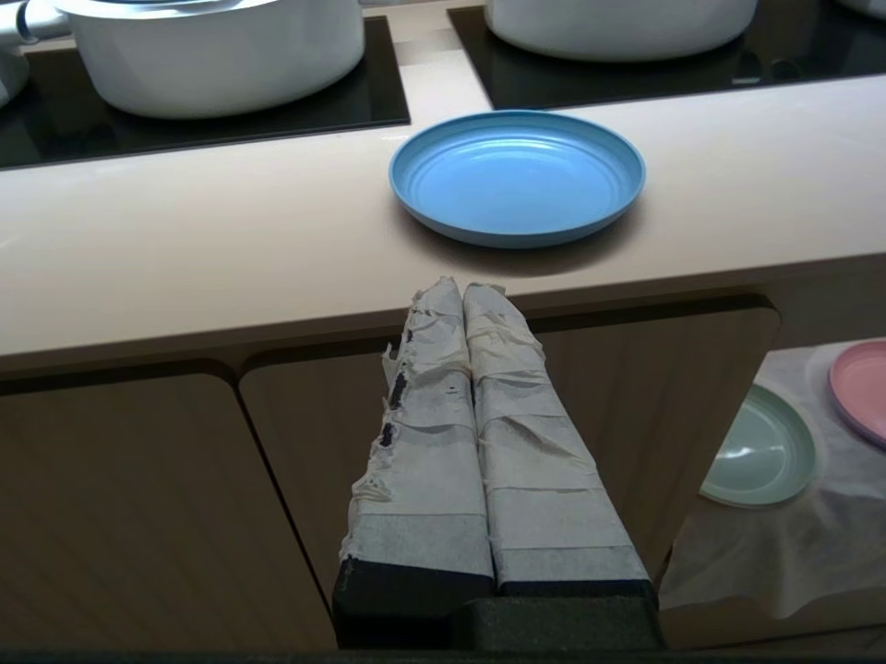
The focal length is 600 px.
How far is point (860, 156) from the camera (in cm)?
50.2
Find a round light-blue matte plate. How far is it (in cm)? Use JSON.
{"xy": [510, 178], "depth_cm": 50.1}
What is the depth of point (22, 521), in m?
0.516
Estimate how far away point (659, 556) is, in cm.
70.8
